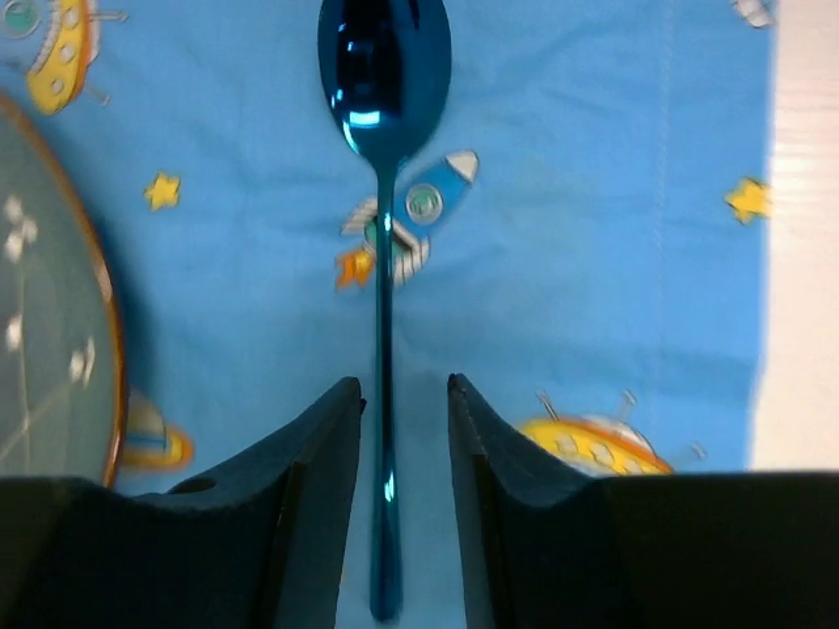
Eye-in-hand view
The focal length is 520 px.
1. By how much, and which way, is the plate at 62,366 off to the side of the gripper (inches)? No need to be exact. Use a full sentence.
I need to move sideways to line up with the plate at 62,366, and the move is 4 in to the left.
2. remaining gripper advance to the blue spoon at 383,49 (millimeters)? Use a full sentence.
In the gripper's forward direction, the gap from the tips to the blue spoon at 383,49 measures 76 mm.
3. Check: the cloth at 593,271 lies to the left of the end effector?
nope
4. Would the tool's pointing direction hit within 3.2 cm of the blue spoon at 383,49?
nope
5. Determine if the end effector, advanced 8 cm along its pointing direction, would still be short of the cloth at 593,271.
nope
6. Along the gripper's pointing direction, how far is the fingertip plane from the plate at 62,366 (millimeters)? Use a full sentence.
Projected onto the approach axis, the distance from the fingertips to the plate at 62,366 comes to 16 mm.
